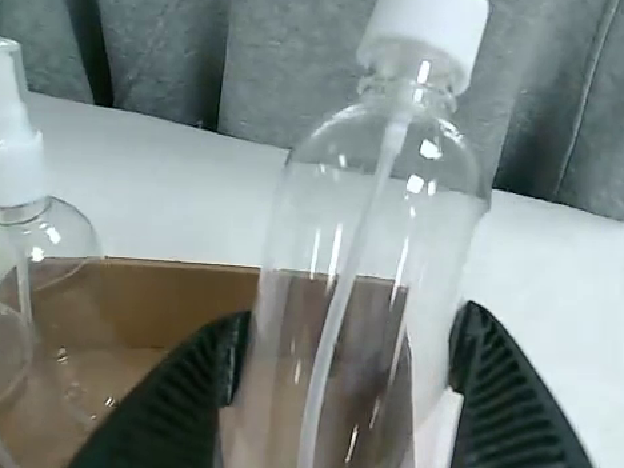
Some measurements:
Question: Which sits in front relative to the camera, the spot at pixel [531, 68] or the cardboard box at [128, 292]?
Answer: the cardboard box at [128, 292]

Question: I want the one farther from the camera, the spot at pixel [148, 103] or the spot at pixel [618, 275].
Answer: the spot at pixel [148, 103]

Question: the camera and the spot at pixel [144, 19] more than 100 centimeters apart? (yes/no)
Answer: no

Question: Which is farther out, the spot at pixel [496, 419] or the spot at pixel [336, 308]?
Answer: the spot at pixel [336, 308]

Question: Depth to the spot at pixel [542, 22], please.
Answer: around 33.7 centimeters

